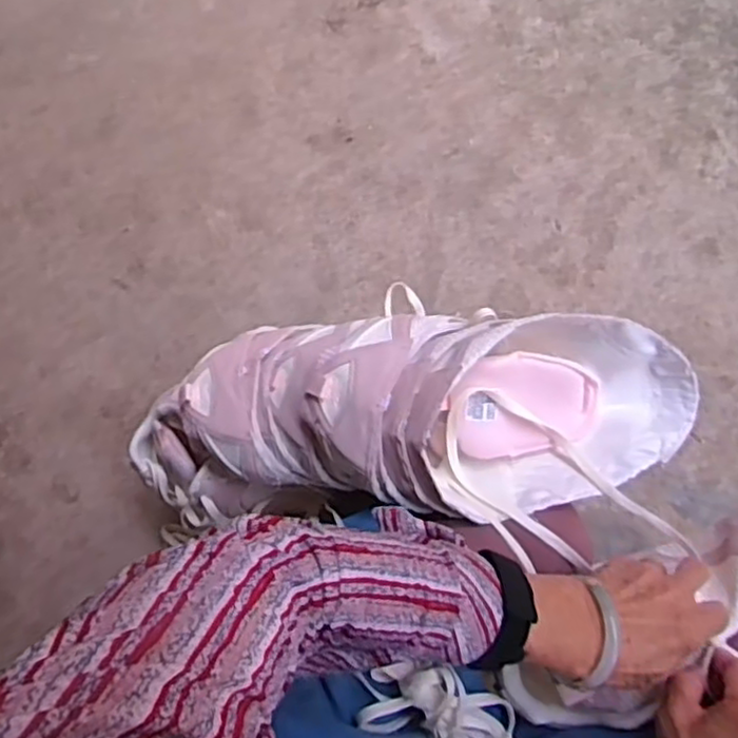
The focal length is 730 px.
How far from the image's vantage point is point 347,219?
100.4 cm

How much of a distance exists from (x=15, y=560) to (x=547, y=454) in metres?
0.67

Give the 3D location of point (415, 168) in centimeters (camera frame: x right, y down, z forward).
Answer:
(6.6, -28.4, 103.0)

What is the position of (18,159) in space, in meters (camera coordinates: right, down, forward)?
(-0.497, -0.296, 1.031)

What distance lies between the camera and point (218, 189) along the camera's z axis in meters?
1.02

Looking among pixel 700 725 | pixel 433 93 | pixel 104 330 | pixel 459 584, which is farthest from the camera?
pixel 433 93

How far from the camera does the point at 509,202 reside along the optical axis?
1.02 metres

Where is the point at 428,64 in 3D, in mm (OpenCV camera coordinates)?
(88, -451, 1080)

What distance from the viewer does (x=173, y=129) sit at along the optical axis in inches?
40.93

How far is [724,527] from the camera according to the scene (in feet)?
1.78

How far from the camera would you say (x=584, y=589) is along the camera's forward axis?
44.8cm

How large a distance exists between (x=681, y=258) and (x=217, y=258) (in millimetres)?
635

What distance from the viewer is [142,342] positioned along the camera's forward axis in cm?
95.8

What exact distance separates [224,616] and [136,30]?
106.5 cm

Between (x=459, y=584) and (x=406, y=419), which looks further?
(x=406, y=419)

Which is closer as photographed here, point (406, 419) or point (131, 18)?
point (406, 419)

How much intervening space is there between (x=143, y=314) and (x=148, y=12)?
49.0 cm

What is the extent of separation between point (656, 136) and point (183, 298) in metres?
0.71

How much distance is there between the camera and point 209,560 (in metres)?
0.30

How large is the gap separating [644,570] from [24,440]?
767 mm

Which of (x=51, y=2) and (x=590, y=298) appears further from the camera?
(x=51, y=2)

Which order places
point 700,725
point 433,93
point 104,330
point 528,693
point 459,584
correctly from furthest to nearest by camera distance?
point 433,93 → point 104,330 → point 528,693 → point 700,725 → point 459,584

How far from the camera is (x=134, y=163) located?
1029 mm
